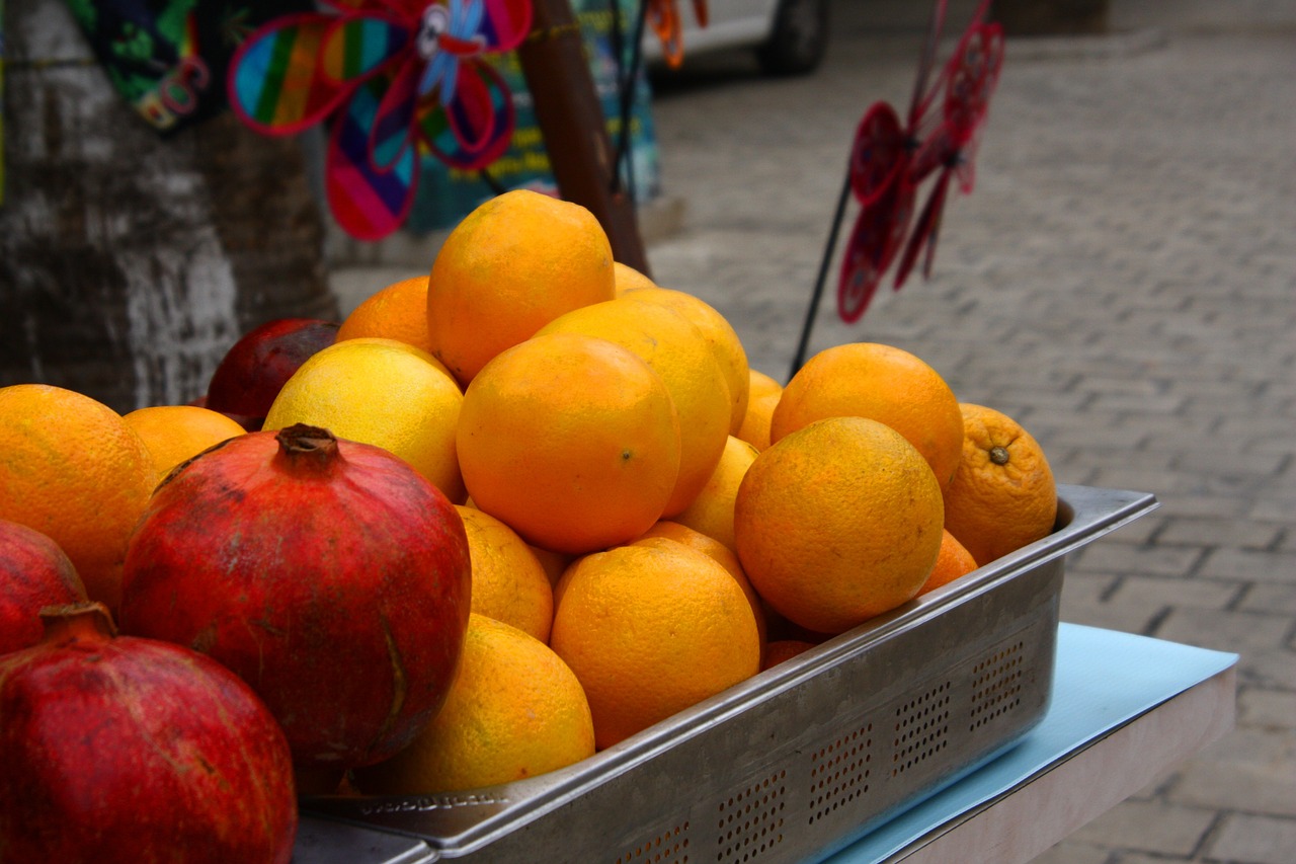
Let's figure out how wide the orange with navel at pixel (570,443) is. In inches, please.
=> Maybe 3.1 in.
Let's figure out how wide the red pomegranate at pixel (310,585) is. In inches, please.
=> Maybe 4.1 in.
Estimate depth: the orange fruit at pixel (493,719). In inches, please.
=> Maybe 26.7 in.
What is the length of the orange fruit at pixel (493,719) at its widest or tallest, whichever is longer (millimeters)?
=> Maybe 75 mm.
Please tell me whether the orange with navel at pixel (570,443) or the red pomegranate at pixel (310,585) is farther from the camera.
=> The orange with navel is farther.
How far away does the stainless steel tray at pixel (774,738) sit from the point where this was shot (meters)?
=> Maybe 0.704 m.
